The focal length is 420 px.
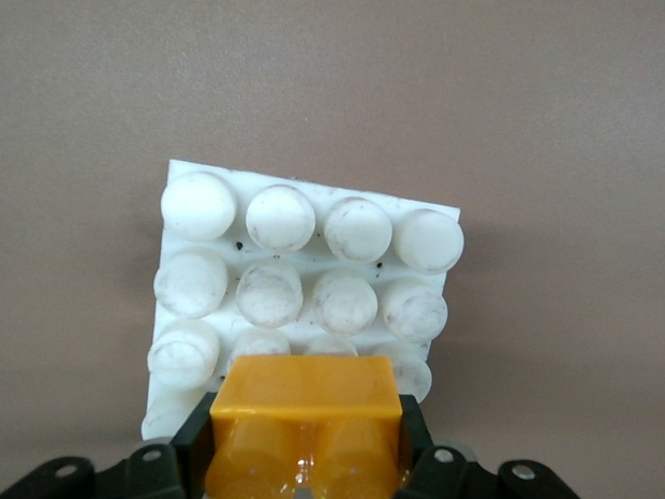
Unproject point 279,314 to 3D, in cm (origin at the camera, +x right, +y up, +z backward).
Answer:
(-1.8, -2.3, -14.3)

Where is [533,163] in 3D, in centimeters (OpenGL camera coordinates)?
(9.3, 4.0, -19.0)

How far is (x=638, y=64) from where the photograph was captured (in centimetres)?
18.7

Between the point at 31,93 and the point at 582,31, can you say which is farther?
the point at 582,31

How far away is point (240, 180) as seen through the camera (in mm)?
146

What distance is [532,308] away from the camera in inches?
8.08

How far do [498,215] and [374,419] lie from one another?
0.117 metres

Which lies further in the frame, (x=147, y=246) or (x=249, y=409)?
(x=147, y=246)

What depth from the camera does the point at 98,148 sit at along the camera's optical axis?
0.549 ft

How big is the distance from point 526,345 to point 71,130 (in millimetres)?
228

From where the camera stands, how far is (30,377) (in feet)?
0.597

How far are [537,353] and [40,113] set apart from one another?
24.9 centimetres

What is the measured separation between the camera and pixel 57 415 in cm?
18.7

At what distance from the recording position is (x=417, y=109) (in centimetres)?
17.9

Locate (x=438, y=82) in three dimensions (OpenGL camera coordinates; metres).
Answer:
(0.045, 0.072, -0.178)

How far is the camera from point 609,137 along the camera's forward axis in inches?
7.56

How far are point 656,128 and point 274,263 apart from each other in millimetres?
191

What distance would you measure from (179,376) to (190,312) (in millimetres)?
23

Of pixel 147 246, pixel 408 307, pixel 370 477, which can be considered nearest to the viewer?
pixel 370 477

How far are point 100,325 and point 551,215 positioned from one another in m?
0.213

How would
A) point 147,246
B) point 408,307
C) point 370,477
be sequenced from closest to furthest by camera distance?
point 370,477, point 408,307, point 147,246

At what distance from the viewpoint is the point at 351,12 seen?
0.553 ft

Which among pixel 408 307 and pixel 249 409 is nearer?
pixel 249 409
